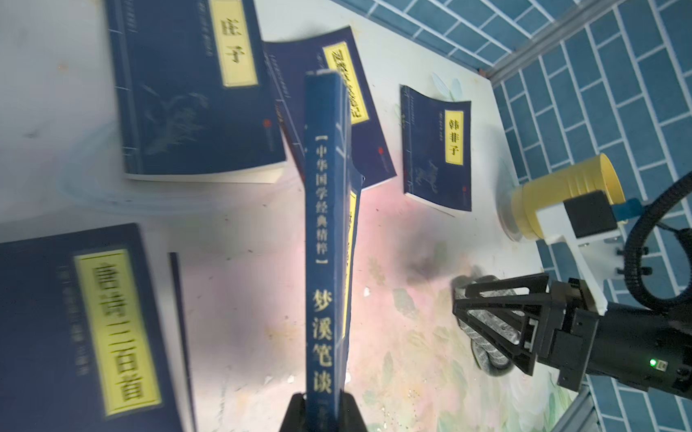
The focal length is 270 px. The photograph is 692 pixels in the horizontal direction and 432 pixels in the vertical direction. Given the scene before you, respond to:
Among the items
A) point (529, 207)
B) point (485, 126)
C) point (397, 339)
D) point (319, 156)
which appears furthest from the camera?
point (485, 126)

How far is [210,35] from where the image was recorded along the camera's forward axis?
10.21 inches

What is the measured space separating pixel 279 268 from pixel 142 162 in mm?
141

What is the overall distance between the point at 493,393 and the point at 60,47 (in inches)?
24.60

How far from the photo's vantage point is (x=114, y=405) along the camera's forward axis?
5.53 inches

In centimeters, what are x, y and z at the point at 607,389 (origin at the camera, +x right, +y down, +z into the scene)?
(55.7, 34.9, 61.2)

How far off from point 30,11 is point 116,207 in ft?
0.489

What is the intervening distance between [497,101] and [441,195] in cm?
46.9

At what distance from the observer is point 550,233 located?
23.7 centimetres

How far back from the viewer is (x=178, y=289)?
20.4 centimetres

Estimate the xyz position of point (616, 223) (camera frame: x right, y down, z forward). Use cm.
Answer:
(19.4, 0.7, 21.8)

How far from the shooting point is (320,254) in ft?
0.233

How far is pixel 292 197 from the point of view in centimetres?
29.3

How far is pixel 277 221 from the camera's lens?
0.899 feet

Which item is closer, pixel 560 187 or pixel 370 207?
pixel 370 207

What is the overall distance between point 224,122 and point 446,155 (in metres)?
0.356

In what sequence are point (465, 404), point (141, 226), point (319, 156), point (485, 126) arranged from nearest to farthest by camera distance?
point (319, 156), point (141, 226), point (465, 404), point (485, 126)

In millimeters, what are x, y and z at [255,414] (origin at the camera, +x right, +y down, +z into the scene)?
(-77, 158, 213)

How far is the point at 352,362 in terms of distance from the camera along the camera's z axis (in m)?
0.283

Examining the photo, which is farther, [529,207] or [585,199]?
[529,207]

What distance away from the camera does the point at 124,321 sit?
0.147 m

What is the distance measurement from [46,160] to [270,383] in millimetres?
233

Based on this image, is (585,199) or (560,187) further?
(560,187)
